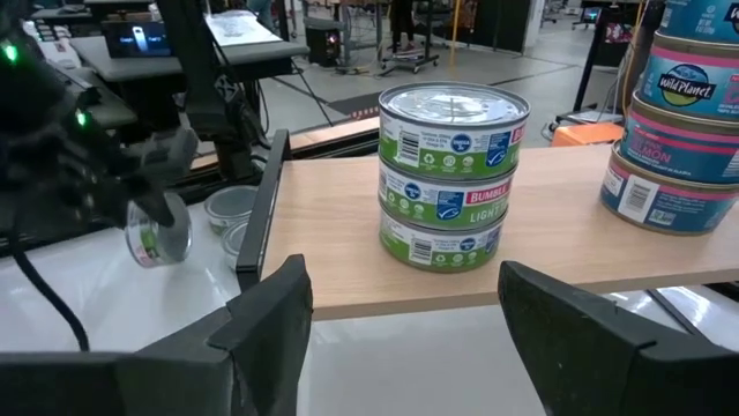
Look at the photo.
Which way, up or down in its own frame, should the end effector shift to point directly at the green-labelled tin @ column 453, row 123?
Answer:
It's up in the gripper's frame.
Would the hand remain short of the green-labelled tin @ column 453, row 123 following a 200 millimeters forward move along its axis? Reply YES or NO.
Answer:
NO
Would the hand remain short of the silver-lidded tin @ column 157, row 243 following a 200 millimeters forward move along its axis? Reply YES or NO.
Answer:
YES
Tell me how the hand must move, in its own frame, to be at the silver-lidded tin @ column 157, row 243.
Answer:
The gripper should go 24.3 centimeters left, 11.7 centimeters down and 26.1 centimeters forward.
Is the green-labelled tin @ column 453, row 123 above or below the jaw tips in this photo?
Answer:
In the photo, the green-labelled tin @ column 453, row 123 is above the jaw tips.
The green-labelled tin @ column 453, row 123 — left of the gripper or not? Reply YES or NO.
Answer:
NO
